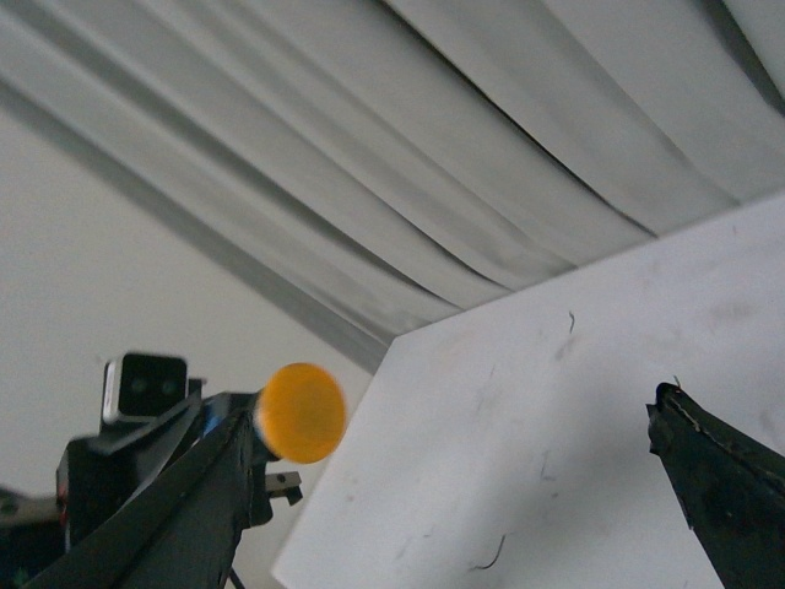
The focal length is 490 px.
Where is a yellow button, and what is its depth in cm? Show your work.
Pixel: (301, 408)
Opposite edges: (300, 363), (300, 463)
Apparent size = 463 − 363 = 100 px
Real size ≈ 3.6 cm
Depth = focal length × real size ÷ apparent size = 490 × 3.6 ÷ 100 = 17.6 cm
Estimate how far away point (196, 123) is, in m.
0.640
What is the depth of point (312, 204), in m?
0.698
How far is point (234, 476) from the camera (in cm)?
9.0
